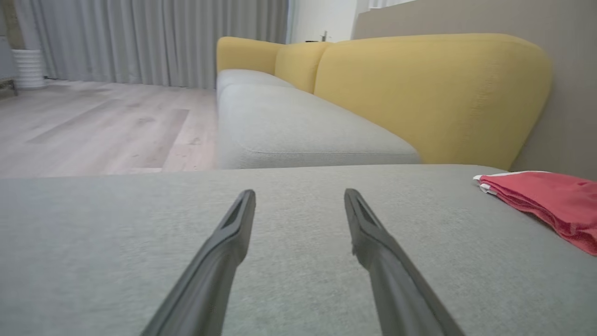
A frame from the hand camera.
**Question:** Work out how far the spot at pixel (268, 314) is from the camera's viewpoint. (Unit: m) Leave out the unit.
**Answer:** 0.136

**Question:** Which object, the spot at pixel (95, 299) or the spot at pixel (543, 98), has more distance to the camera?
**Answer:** spot at pixel (543, 98)

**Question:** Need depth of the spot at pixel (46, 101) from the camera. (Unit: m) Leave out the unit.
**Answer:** 1.720

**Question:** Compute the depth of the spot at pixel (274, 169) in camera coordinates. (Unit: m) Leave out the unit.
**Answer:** 0.335

